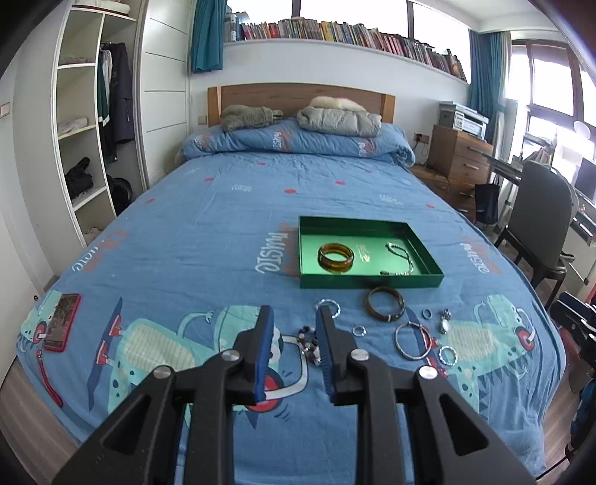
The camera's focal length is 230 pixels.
The point at 104,233 or the point at 294,141: which one is nearer the camera? The point at 104,233
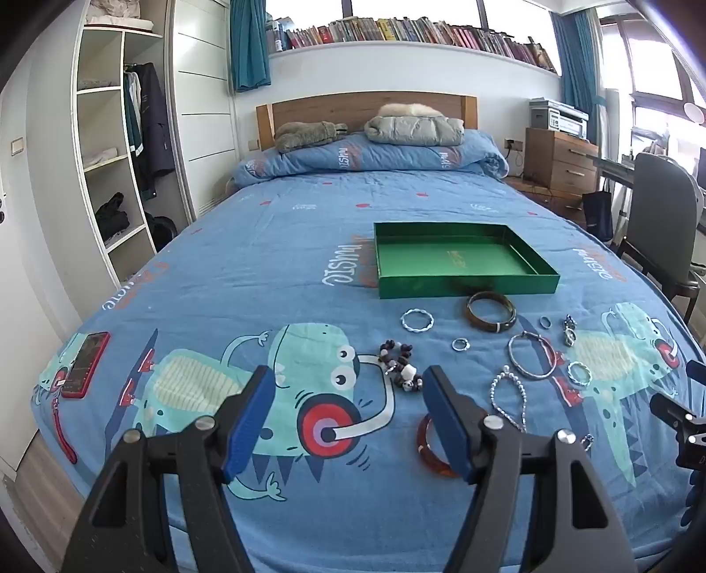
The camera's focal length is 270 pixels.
The point at 362,456 or the watch at pixel 568,330: which one is nearer the camera? The point at 362,456
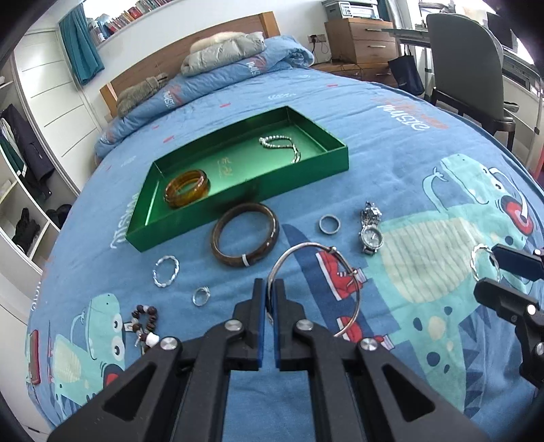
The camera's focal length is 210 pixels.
The green tray at pixel 238,201 or the point at 413,301: which one is nearer the camera? The point at 413,301
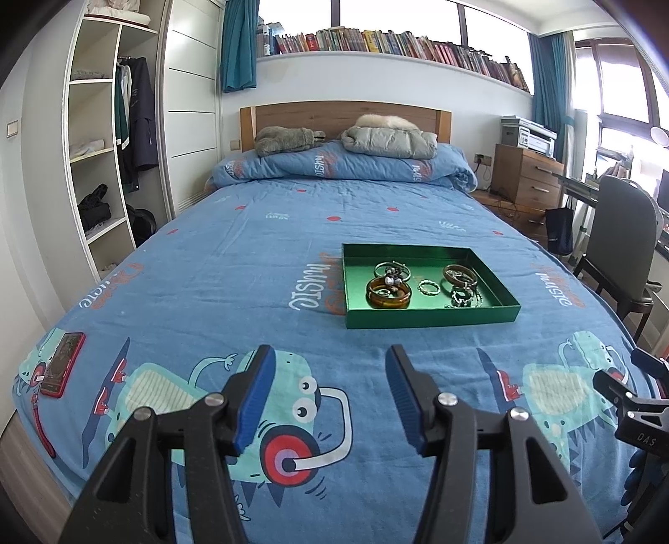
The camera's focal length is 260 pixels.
The blue bedspread at pixel 251,260 or the point at 345,417: which one is nearer the camera? The point at 345,417
